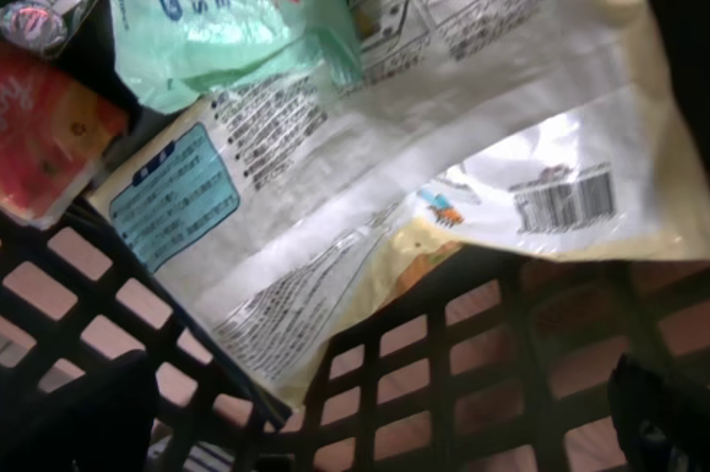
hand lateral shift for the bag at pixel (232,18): 35 millimetres left
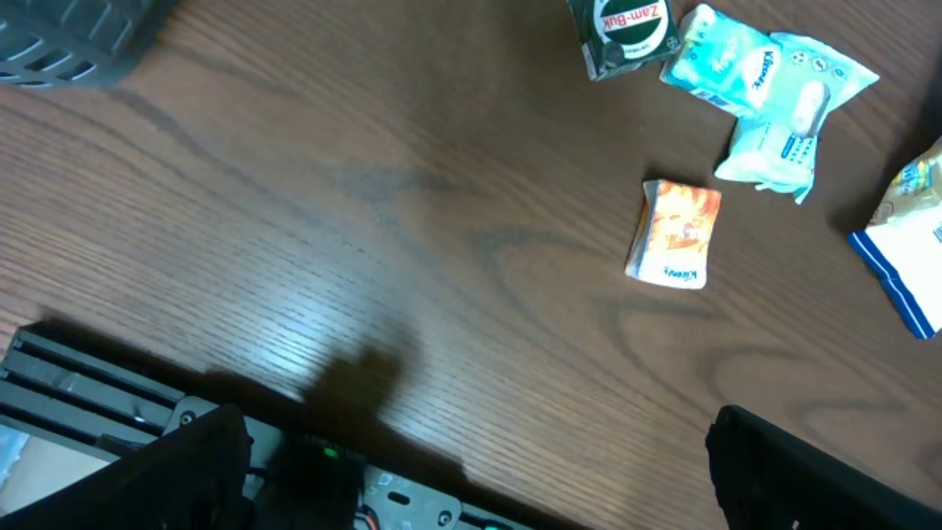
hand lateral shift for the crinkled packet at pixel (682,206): 145 millimetres right
